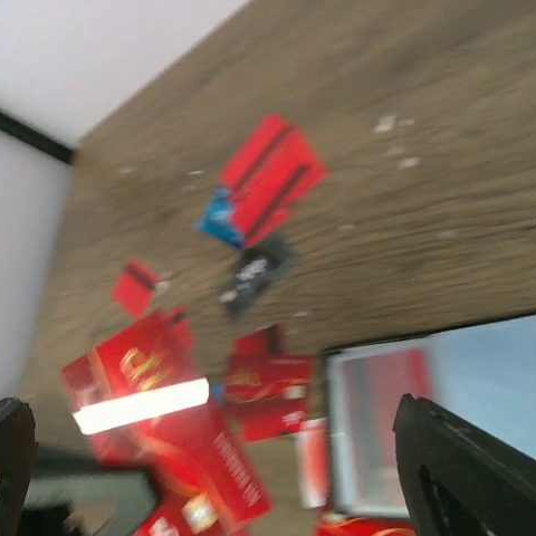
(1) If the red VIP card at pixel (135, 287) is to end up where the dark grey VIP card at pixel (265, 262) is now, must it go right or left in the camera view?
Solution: right
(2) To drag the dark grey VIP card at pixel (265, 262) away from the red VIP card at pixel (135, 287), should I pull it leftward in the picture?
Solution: no
